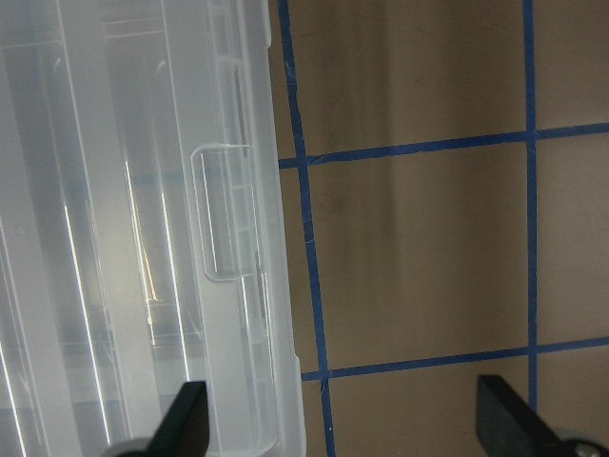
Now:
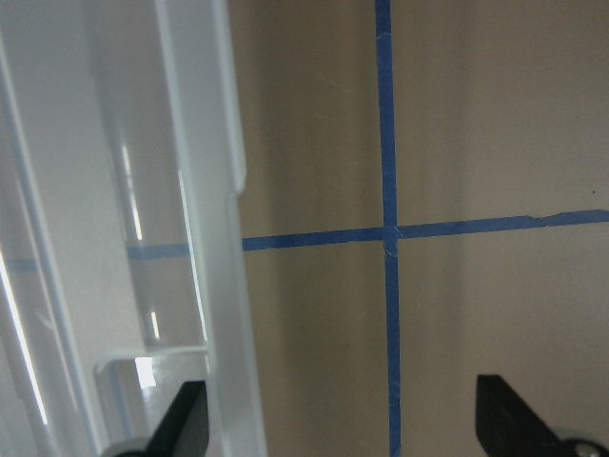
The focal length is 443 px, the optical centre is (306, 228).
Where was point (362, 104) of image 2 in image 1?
[512, 41]
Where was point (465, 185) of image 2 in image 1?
[584, 98]
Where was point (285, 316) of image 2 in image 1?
[453, 203]
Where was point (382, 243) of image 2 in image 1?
[525, 143]
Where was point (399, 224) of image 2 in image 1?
[537, 128]
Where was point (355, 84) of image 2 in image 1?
[508, 27]
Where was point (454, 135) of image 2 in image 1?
[575, 62]
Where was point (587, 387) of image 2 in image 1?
out of view
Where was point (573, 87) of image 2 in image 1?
out of view
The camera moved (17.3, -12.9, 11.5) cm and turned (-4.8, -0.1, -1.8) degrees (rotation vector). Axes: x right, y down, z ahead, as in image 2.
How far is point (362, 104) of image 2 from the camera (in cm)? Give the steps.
Same point in image 1: (512, 41)
Lens distortion: small
Without the rotation = (512, 41) rotated by (4.8, 0.1, 1.8) degrees = (528, 2)
Shift in x = 528 − 362 = 166 px
Pixels from centre = 528 − 306 = 222 px
Depth = (focal length × move right − pixels from centre × move ahead) / shift = (443 × 17.3 − 222 × 11.5) / 166 = (7663.9 − 2553) / 166 = 5110.9 / 166 = 30.8 cm
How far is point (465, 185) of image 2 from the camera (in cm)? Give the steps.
Same point in image 1: (584, 98)
Lens distortion: small
Without the rotation = (584, 98) rotated by (4.8, 0.1, 1.8) degrees = (598, 66)
Shift in x = 598 − 465 = 133 px
Pixels from centre = 598 − 306 = 292 px
Depth = (focal length × move right − pixels from centre × move ahead) / shift = (443 × 17.3 − 292 × 11.5) / 133 = (7663.9 − 3358) / 133 = 4305.9 / 133 = 32.4 cm
